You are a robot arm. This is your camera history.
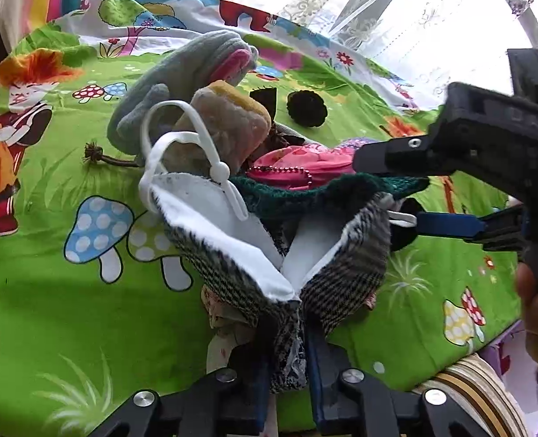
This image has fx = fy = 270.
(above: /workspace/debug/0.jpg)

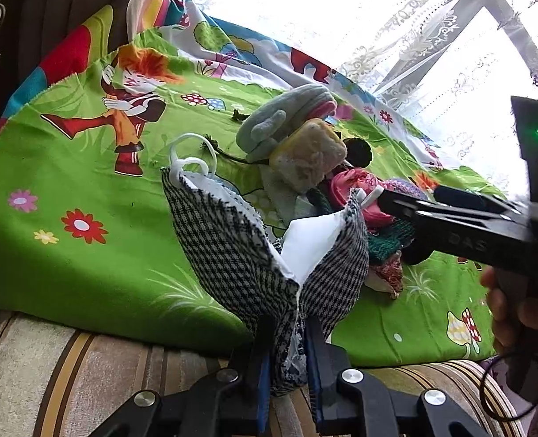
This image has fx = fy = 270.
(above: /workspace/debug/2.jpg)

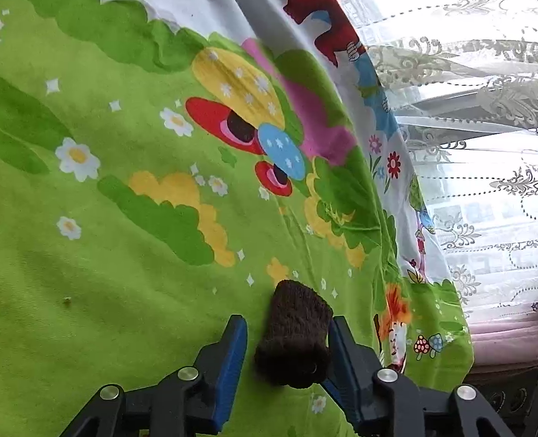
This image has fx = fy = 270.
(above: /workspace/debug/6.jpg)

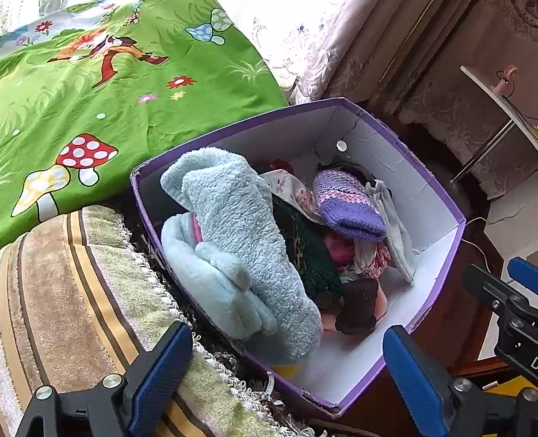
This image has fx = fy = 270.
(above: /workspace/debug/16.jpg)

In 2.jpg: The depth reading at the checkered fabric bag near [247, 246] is 9.4 cm.
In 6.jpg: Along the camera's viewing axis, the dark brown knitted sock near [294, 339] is 11.7 cm out.
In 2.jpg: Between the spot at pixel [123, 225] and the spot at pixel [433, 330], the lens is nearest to the spot at pixel [123, 225].
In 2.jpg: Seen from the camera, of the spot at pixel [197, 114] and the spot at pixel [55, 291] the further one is the spot at pixel [197, 114].
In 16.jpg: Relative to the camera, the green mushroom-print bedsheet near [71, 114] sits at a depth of 23.0 cm.
